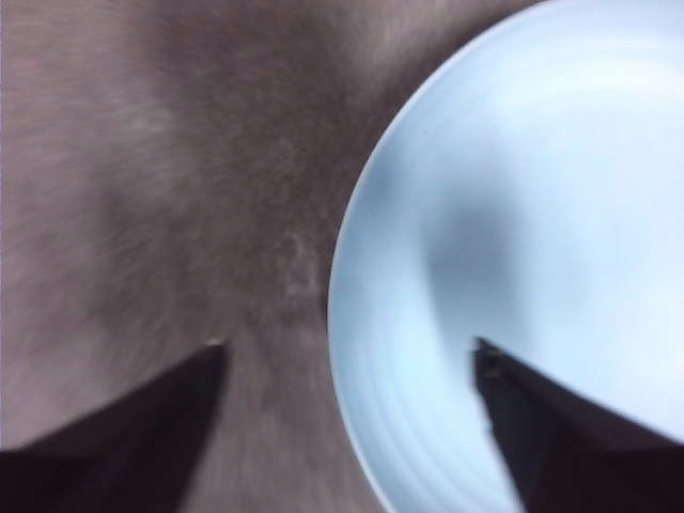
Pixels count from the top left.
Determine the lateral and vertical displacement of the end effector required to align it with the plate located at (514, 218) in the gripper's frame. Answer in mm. right by 59 and up by 23
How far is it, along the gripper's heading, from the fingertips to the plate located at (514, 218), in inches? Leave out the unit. 2.1
